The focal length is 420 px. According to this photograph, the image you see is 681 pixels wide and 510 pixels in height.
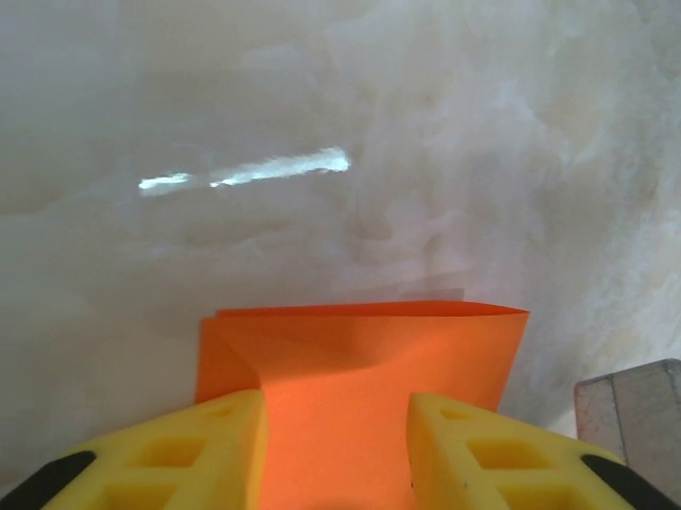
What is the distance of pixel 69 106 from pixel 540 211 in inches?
5.25

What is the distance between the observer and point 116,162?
0.07 m

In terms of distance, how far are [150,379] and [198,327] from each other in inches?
0.52

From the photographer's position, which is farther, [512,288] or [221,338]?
[512,288]

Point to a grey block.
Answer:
(633, 409)

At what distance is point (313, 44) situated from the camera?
0.08 meters

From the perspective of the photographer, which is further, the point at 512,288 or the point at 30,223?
the point at 512,288

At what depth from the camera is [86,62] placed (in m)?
0.06

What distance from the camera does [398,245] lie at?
108 millimetres

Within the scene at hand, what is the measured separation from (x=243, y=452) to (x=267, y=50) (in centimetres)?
7.4

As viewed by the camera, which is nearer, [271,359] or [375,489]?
[271,359]

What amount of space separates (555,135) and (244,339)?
0.12 meters

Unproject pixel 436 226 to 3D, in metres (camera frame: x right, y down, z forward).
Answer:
(0.028, -0.009, 0.114)

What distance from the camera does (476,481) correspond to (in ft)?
0.19

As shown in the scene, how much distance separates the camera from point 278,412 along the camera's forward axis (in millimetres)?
98

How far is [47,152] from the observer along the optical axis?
6.4 cm

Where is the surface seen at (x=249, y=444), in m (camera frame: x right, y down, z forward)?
(-0.016, 0.035, 0.078)

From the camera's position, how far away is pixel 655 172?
18.1 centimetres
